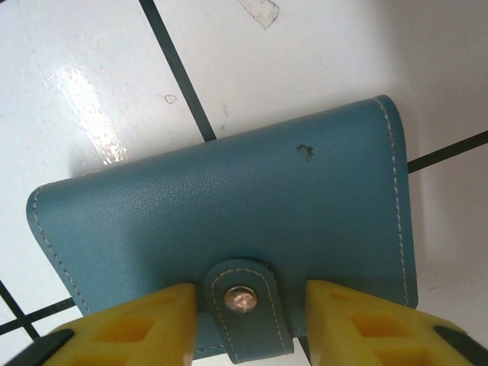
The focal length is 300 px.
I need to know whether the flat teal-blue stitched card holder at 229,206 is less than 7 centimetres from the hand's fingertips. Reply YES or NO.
YES

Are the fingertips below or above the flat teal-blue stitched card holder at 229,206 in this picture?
below

